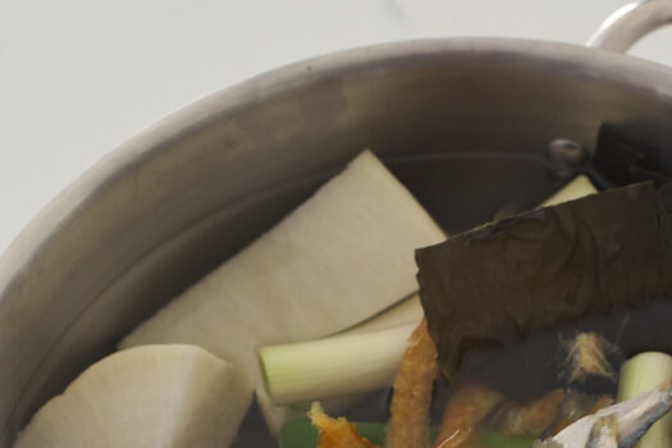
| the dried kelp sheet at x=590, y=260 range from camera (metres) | 0.548 |
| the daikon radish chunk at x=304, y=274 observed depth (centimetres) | 55.5 |
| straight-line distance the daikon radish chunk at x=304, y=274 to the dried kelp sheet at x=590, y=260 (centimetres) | 7.7 |
